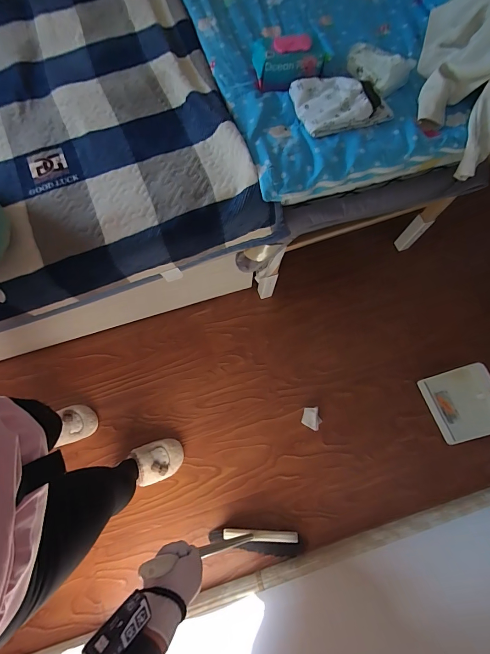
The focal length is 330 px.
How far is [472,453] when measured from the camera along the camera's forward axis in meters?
1.225

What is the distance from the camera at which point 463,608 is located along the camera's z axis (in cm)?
73.4

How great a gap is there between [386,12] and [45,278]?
1230mm

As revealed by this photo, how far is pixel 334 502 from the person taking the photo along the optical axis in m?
1.156

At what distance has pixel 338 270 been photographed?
1.454 metres

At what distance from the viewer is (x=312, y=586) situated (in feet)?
3.088

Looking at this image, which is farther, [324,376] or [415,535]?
[324,376]

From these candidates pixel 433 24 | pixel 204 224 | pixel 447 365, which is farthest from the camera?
pixel 447 365

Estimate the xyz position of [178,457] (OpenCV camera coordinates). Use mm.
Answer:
(-241, 465, 1148)

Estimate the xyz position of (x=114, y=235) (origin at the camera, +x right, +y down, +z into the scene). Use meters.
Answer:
(-0.315, -0.218, 0.776)

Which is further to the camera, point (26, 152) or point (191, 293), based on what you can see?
point (191, 293)

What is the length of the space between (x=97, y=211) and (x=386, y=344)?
1.135 metres

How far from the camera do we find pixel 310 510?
3.767 ft

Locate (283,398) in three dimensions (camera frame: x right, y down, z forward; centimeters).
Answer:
(14.2, 27.7, 126.8)

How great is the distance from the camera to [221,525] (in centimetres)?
111.5

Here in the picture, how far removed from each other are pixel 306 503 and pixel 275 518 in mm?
120

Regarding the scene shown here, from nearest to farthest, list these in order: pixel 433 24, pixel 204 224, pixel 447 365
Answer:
pixel 204 224, pixel 433 24, pixel 447 365

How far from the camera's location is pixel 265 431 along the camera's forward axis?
1224 millimetres

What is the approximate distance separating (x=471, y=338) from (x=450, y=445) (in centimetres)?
48.7

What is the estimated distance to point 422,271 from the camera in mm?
1481

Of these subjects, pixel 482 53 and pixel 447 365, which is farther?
pixel 447 365

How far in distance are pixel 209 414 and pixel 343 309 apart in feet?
2.294

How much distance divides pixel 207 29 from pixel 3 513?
1221mm
